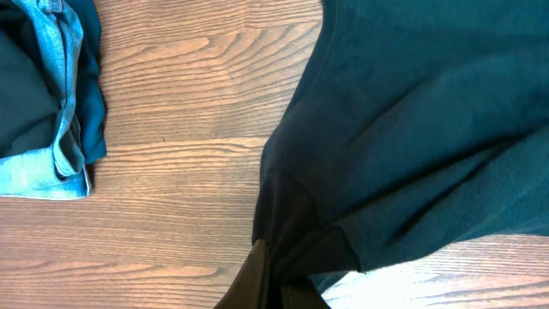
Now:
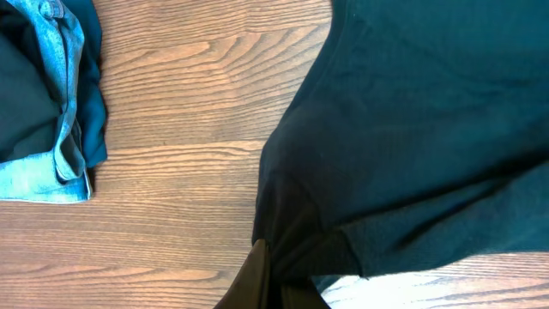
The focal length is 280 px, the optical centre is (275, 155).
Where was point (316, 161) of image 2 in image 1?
[316, 158]
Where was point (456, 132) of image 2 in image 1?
[457, 129]
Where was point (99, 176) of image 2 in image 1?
[99, 172]
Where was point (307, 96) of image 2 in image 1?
[307, 93]
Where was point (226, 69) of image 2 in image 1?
[225, 65]
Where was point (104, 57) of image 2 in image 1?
[103, 53]
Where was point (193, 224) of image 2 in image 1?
[192, 221]
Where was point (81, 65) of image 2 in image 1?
[80, 61]
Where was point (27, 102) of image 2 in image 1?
[26, 97]
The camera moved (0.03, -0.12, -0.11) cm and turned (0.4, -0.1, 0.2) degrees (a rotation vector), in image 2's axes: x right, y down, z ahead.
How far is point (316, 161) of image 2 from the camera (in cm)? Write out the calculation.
In image 1: (316, 158)
Lens distortion: small
Without the rotation = (316, 158) rotated by (-0.4, 0.1, -0.2) degrees = (317, 160)
Shift in x = 317 - 316 = 1 px, too small to triangulate
Estimated depth ≈ 28.3 cm
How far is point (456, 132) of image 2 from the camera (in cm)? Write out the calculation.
In image 1: (457, 129)
Lens distortion: small
Without the rotation = (457, 129) rotated by (-0.4, 0.1, -0.2) degrees = (457, 130)
Shift in y = 130 - 132 = -2 px, too small to triangulate
Estimated depth ≈ 26.3 cm
